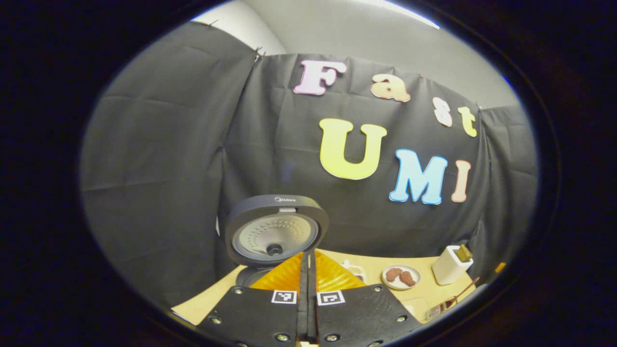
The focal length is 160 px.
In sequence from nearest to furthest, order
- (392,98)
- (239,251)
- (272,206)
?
(272,206) < (239,251) < (392,98)

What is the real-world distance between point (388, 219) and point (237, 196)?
2.830 ft

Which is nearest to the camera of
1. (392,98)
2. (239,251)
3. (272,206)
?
(272,206)

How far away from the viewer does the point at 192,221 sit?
600 mm

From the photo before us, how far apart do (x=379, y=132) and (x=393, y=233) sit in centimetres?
64.3

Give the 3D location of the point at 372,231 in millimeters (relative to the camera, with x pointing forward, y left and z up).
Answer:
(757, -351, -341)

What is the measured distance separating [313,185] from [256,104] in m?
0.620

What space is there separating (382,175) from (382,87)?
23.27 inches

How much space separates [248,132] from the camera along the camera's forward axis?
770mm

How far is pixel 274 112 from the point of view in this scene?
78.7cm

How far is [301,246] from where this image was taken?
39.2 cm

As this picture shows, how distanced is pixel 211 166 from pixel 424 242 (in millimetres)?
1395

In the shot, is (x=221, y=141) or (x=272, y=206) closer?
(x=272, y=206)

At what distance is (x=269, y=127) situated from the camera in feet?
2.601

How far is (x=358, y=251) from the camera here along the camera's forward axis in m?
0.778

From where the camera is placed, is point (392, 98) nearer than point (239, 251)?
No

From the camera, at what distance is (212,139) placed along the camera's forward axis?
0.688 meters

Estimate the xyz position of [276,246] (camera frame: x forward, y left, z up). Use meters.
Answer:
(0.353, 0.083, -0.201)

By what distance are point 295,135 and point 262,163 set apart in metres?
0.245

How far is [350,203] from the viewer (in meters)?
0.764

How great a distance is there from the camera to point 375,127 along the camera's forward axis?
2.331ft

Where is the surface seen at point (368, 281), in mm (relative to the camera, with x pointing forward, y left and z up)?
(491, -261, -518)

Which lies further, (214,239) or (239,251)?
(214,239)
